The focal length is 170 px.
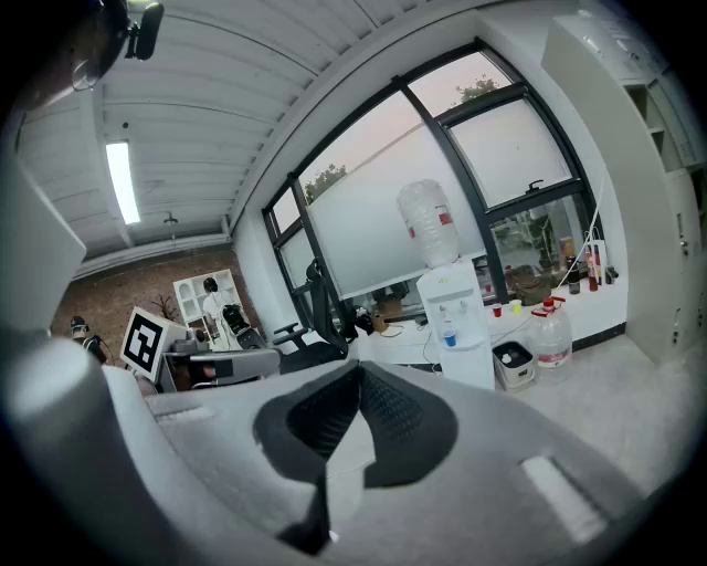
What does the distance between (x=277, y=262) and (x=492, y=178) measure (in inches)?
113.10

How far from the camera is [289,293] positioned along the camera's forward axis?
2.581 m

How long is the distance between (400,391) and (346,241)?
72.85 inches

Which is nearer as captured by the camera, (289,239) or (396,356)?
(396,356)

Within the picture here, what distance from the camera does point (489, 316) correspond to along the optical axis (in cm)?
101.9

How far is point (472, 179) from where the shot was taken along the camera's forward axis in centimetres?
100.3

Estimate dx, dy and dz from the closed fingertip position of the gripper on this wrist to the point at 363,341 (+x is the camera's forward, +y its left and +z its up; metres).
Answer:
(1.501, -0.080, -0.551)

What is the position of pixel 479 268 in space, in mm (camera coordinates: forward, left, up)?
(1188, -1009, 101)

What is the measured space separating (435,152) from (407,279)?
116.4 centimetres

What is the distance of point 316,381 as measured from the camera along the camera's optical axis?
72mm

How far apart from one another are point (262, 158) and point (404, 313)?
2.576m

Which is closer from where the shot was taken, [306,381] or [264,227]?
[306,381]

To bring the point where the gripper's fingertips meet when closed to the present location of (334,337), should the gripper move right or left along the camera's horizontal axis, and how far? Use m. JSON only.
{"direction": "left", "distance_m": 0.165}

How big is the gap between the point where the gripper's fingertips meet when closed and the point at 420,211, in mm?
871

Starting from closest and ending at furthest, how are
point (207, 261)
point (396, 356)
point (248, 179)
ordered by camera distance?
1. point (396, 356)
2. point (248, 179)
3. point (207, 261)

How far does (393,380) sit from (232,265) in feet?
12.466

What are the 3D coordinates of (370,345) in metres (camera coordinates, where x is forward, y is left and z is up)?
(1.564, -0.136, -0.635)

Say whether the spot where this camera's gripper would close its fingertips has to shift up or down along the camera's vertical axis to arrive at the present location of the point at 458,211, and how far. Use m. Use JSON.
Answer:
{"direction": "up", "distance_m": 0.598}

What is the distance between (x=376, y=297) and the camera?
6.404 ft

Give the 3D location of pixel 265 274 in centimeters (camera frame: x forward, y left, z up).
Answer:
(239.6, 140.7, 8.8)

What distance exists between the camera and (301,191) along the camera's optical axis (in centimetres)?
205.0

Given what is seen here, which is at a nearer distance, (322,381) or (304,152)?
(322,381)

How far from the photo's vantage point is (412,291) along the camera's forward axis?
5.547 ft

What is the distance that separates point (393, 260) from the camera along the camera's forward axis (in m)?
1.596

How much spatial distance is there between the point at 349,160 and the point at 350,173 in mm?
153

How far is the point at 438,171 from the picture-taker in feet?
3.793

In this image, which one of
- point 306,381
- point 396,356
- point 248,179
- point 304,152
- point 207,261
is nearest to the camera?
point 306,381
